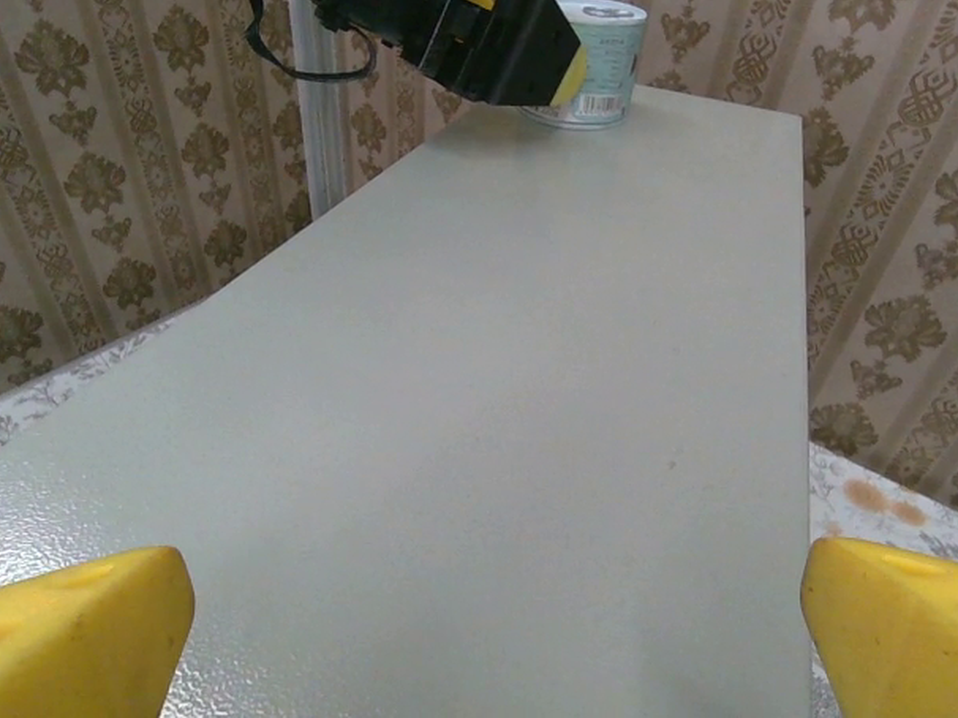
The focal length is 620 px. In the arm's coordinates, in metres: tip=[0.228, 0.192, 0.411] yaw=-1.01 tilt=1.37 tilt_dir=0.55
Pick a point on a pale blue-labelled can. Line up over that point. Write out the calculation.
Pale blue-labelled can: pixel (609, 26)
Where the gripper would land: (482, 709)
Offset right in the image ~ 0.069 m
Offset up in the image ~ 0.335 m
Image right, in the arm's axes = (cos(yaw), sin(yaw)) = (cos(-1.01), sin(-1.01)) = (0.532, -0.847)
Image up, in the arm's axes = (-sin(yaw), cos(yaw)) = (0.847, 0.532)
Move = offset right * image right + offset up * image up = 0.069 * (0.532, -0.847) + 0.335 * (0.847, 0.532) = (0.320, 0.120) m
Target = tip + move = (0.228, 0.192) + (0.320, 0.120) = (0.548, 0.312) m
Length of the move = sqrt(0.320**2 + 0.120**2) = 0.342 m
Lined up already (within 0.02 m)? 0.342 >= 0.02, so no
